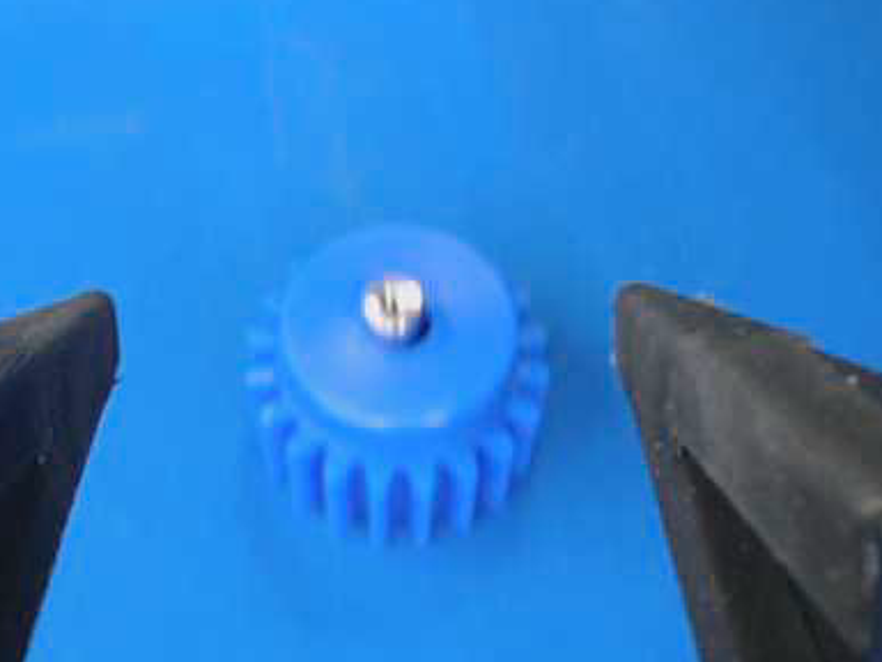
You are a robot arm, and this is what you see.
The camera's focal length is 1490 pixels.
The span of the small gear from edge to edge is 6.4 cm.
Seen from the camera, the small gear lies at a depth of 29.7 cm.
